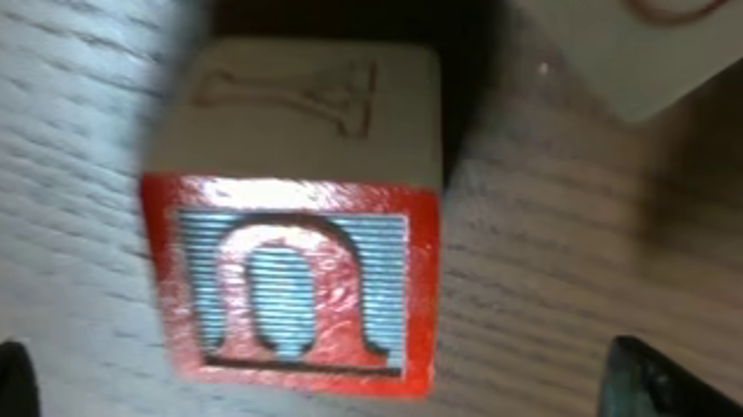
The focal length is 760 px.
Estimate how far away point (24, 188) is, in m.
0.115
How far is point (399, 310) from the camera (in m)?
0.078
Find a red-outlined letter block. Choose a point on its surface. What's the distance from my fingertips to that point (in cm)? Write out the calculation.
Where the fingertips would meet: pixel (303, 407), depth ≈ 9.5 cm
Red-outlined letter block: pixel (294, 167), depth ≈ 7.3 cm
Ahead = object depth − fingertip depth = 7.3 − 9.5 = -2.2 cm
Right of the fingertips ≈ -0.1 cm
Down from the fingertips ≈ -3.1 cm
Distance = √(ahead² + right² + down²) = √((-2.2)² + (-0.1)² + (-3.1)²) = 3.8 cm
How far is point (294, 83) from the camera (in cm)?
8.6
